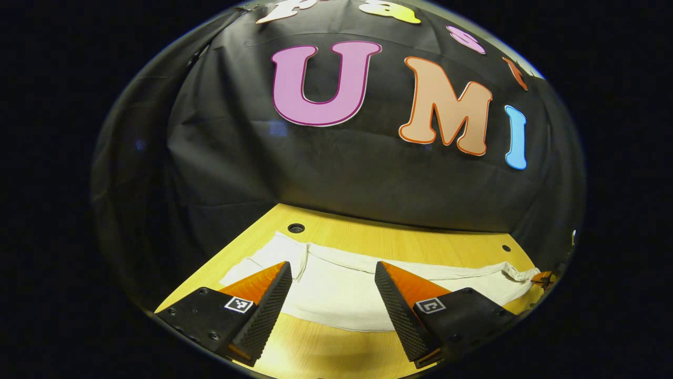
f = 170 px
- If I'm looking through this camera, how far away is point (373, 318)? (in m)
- 0.193 m.
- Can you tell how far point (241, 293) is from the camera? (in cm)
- 7.4 cm.
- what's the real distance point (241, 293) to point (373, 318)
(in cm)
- 23.0 cm.
